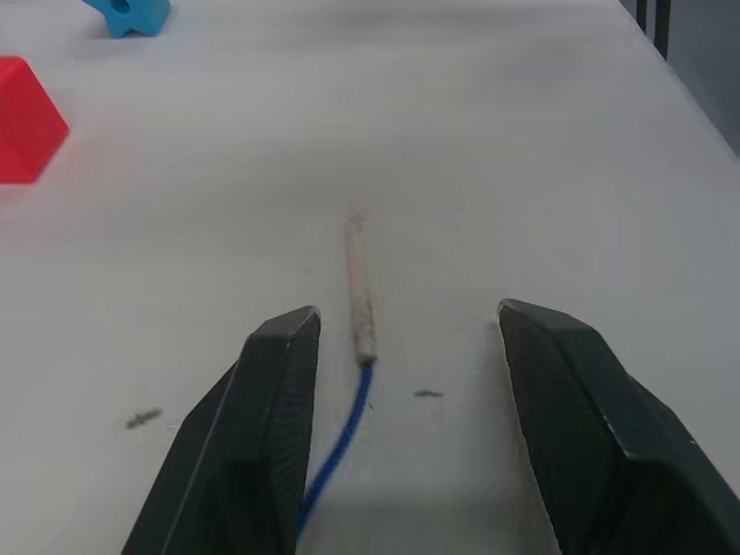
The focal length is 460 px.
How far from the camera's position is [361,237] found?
12.7cm

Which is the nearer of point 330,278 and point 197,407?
point 197,407

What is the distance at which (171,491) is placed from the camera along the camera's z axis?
2.18 inches

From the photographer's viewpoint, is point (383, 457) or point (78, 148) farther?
point (78, 148)

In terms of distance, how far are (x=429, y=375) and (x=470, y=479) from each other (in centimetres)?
2.3

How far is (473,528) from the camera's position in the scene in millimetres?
83

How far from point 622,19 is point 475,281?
166 mm

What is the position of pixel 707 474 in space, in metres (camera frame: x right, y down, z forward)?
(0.042, 0.025, 0.056)

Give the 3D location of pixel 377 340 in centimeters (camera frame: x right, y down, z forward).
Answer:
(0.2, 1.5, 10.7)

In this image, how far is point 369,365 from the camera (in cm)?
10.4

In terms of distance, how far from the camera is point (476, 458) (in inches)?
3.56

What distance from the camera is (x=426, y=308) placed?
11.2 centimetres

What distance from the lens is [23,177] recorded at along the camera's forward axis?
0.149 m

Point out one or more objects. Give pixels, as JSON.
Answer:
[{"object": "lace", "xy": [360, 298]}]

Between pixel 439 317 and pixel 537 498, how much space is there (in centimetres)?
4.3

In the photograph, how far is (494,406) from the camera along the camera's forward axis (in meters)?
0.097

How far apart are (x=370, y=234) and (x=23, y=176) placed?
119mm

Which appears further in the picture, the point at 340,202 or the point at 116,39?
the point at 116,39
